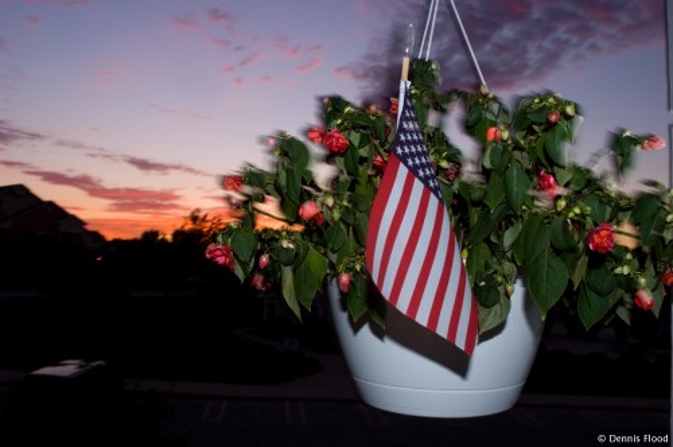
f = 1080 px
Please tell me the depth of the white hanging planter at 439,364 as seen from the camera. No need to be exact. 131 cm or so.
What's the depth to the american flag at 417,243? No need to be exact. Maybe 120 cm.
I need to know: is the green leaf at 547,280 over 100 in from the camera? No.
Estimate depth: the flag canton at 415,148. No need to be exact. 124 cm.
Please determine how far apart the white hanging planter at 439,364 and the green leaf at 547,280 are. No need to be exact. It's about 19 cm.
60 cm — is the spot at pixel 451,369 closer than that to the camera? No.
